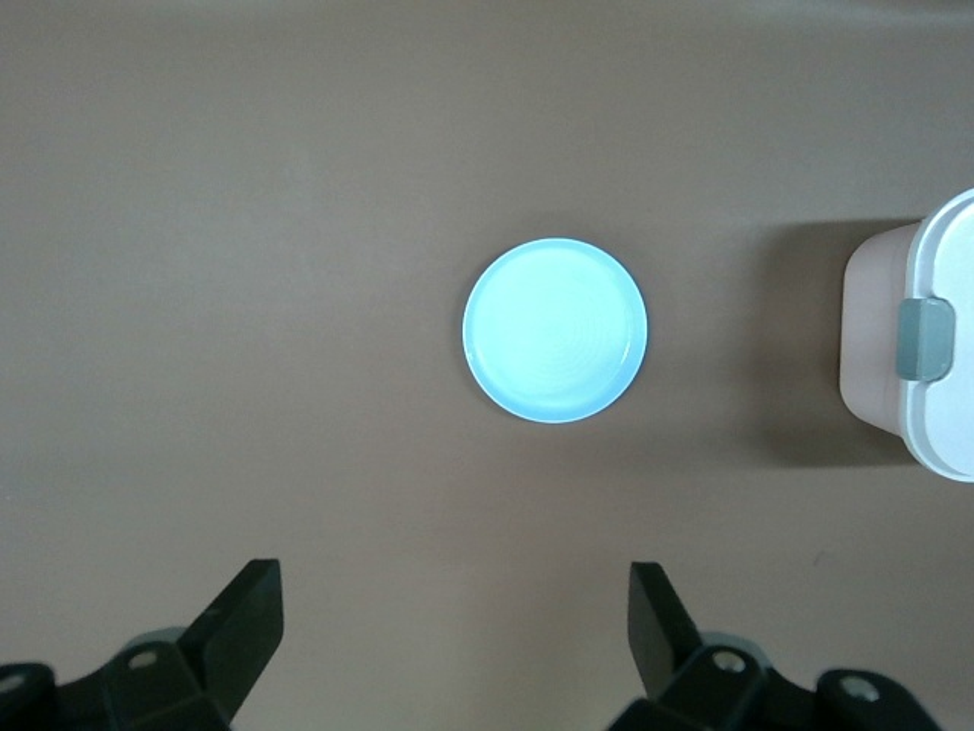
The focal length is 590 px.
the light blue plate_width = 18.6 cm
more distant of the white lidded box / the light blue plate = the light blue plate
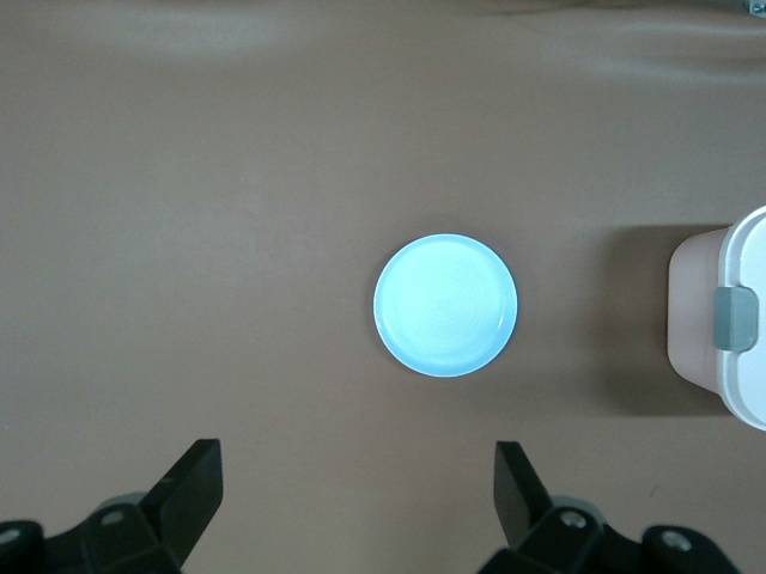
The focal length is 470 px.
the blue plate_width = 18.7 cm
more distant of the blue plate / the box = the blue plate
